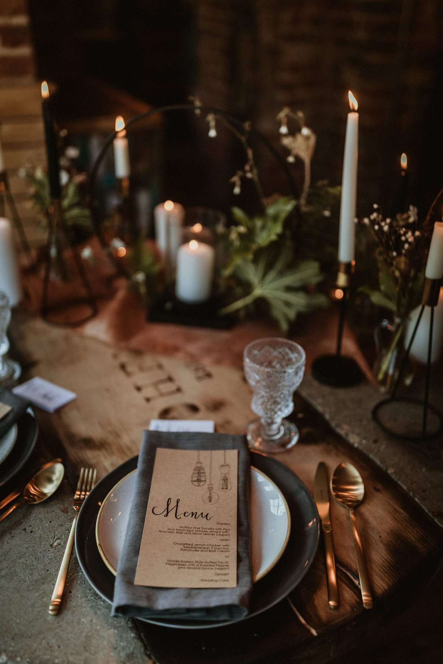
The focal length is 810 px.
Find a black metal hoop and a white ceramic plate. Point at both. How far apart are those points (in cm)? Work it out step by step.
Black metal hoop: pixel (168, 109), depth ≈ 128.8 cm
White ceramic plate: pixel (260, 522), depth ≈ 95.4 cm
Difference across the image ≈ 59.5 cm
Depth difference = 128.8 − 95.4 = 33.4 cm
Straight-line distance = √(difference across the image² + depth difference²) = √(59.5² + 33.4²) = 68.2 cm
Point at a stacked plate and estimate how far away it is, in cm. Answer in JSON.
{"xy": [269, 534], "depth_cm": 93.5}
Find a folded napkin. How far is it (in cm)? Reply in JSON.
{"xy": [135, 528], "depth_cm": 93.3}
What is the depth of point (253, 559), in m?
0.909
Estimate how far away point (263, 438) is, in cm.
113.5
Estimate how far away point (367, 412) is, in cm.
119.8
